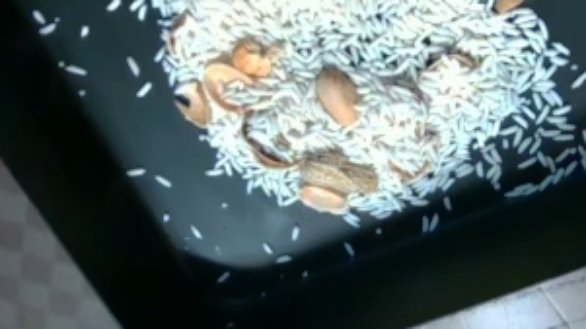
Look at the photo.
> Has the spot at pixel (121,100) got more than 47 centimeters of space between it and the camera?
No.
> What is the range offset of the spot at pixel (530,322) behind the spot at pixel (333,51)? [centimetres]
3.4 centimeters.
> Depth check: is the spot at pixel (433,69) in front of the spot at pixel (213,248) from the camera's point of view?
Yes.
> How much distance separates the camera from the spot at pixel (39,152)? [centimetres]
21.6 centimeters.
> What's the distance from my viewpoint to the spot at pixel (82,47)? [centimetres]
22.4 centimeters.
